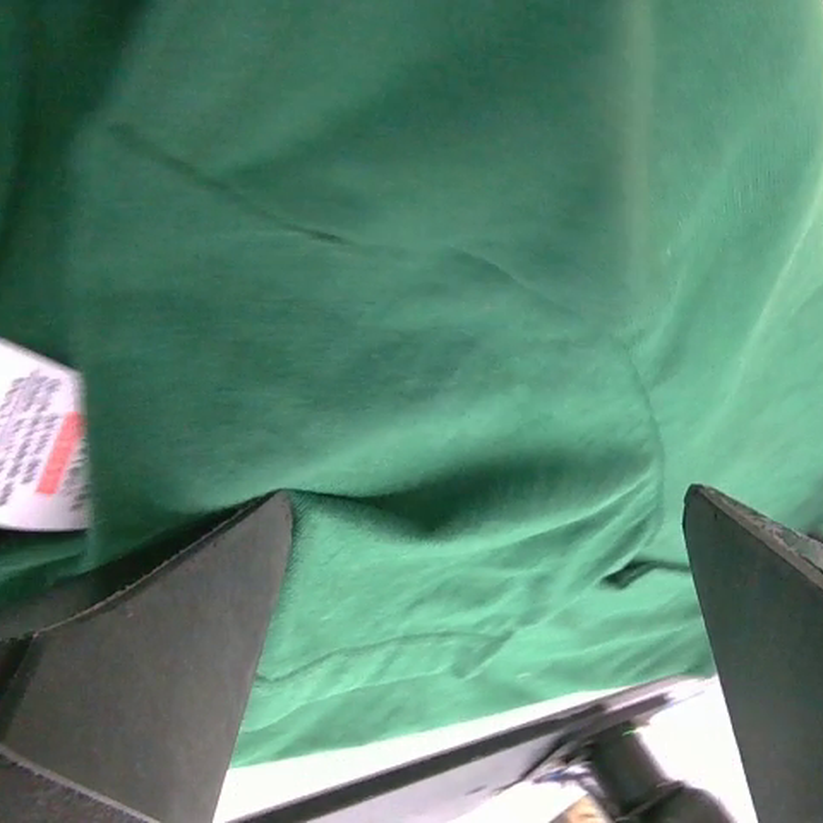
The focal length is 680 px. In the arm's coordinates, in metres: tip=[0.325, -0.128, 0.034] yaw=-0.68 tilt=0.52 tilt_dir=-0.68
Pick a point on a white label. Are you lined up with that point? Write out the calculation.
White label: pixel (14, 431)
Spot straight below the gripper: (448, 449)
Offset right in the picture ≈ -0.070 m
Offset up in the picture ≈ 0.047 m
Picture right, in the arm's axes = (cos(yaw), sin(yaw)) = (cos(-0.68), sin(-0.68)) = (0.778, -0.629)
Picture up, in the arm's axes = (-sin(yaw), cos(yaw)) = (0.629, 0.778)
Move = offset right × picture right + offset up × picture up = -0.070 × (0.778, -0.629) + 0.047 × (0.629, 0.778) = (-0.025, 0.081) m
Target = tip + move = (0.325, -0.128) + (-0.025, 0.081) = (0.300, -0.047) m
Distance to move = √((-0.025)² + 0.081²) = 0.085 m
Lined up (within 0.02 m)? 0.085 ≥ 0.02, so no
